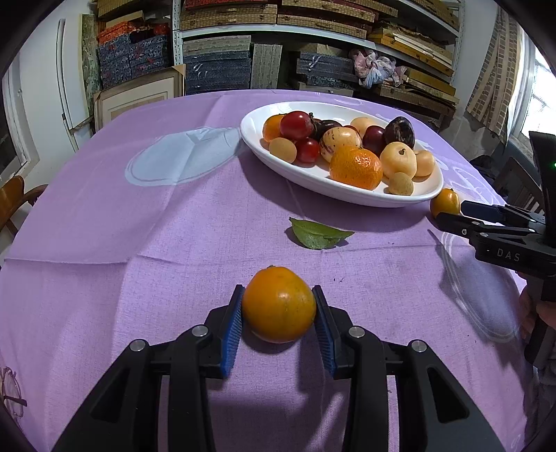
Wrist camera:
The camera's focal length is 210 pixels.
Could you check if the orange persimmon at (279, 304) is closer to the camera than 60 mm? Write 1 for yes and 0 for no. 0
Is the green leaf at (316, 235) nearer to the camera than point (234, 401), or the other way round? Point (234, 401).
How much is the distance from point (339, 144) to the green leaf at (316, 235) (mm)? 99 mm.
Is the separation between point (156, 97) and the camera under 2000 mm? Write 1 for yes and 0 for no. 1
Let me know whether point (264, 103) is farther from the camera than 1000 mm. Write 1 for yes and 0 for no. 0
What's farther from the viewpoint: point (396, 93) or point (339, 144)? Point (396, 93).
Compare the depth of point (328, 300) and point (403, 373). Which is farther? Point (328, 300).
